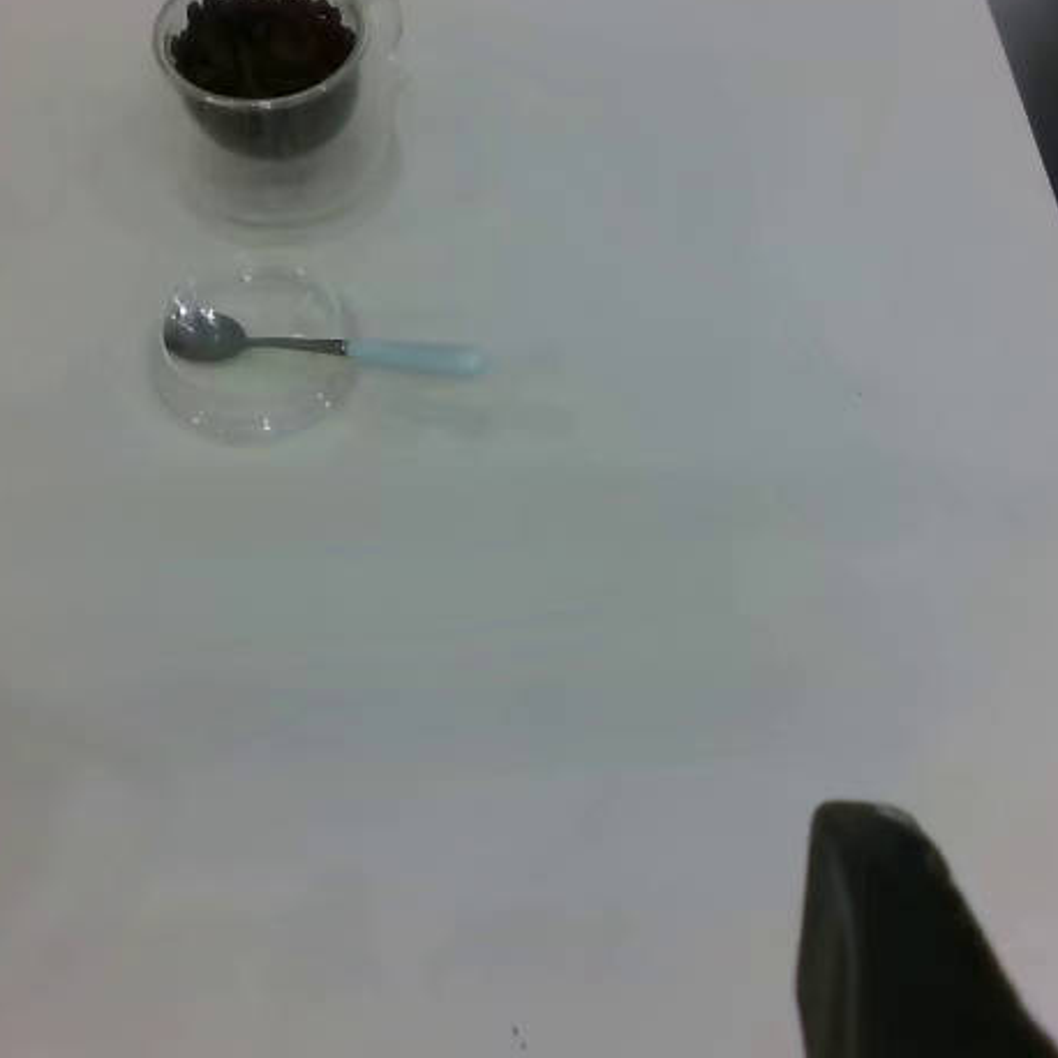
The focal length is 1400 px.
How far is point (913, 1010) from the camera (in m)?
0.089
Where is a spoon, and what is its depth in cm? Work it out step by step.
Location: (202, 336)
Edge pixels: (166, 327), (464, 376)
Apparent size = √((464 - 166)² + (376 - 327)²) = 302 px
Real size ≈ 12.5 cm
Depth = focal length · real size / apparent size = 1400 · 12.5 / 302 = 57.9 cm
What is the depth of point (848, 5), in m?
0.678
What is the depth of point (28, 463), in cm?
55.8
